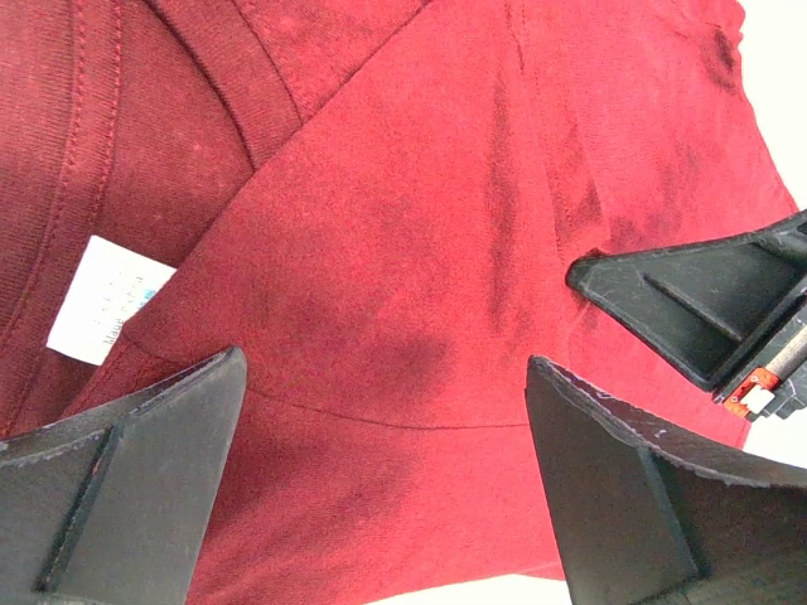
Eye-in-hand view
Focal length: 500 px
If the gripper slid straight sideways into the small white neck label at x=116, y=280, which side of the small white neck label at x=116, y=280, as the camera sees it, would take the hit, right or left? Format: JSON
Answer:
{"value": "right"}
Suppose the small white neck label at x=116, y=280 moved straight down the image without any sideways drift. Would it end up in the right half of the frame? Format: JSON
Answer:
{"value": "no"}
